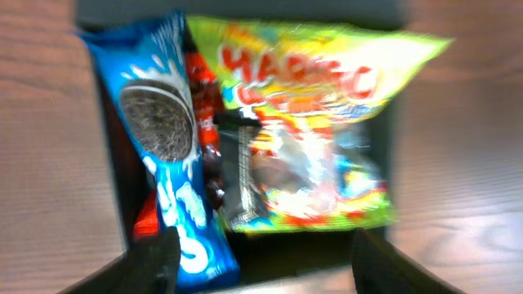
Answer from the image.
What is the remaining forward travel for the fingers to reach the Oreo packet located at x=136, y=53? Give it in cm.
~6.0 cm

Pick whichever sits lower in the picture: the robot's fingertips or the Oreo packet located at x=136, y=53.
the robot's fingertips

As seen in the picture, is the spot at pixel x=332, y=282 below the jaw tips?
yes

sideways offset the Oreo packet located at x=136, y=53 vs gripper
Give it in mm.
59 mm left

